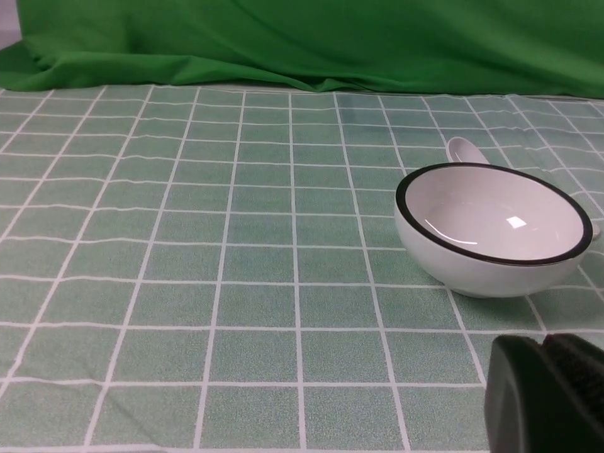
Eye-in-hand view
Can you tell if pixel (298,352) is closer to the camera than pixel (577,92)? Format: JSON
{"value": true}
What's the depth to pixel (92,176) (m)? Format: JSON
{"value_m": 0.444}
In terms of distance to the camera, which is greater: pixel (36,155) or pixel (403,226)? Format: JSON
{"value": "pixel (36,155)"}
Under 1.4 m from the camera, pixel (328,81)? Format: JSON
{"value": true}
